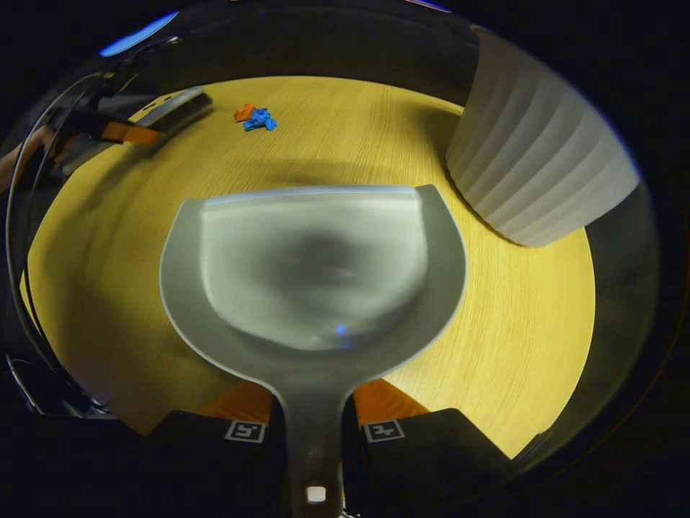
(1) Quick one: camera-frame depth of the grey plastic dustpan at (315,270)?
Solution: Somewhere near 15 cm.
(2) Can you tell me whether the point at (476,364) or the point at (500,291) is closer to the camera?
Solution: The point at (476,364) is closer to the camera.
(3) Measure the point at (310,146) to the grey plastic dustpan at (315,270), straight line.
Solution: About 18 cm.
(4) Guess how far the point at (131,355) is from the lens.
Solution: Somewhere near 13 cm.
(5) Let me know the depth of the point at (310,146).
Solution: 23 cm from the camera.
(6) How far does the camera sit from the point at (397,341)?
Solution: About 12 cm.
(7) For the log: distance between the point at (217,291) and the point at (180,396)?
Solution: Approximately 12 cm.
